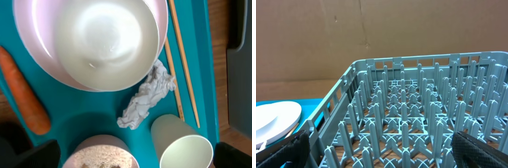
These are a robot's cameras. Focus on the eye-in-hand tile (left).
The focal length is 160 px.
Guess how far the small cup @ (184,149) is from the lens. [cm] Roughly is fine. 25 cm
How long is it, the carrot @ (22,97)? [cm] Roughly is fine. 13 cm
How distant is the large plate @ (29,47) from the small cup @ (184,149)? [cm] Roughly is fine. 26 cm
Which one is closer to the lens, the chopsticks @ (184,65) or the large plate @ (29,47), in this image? the large plate
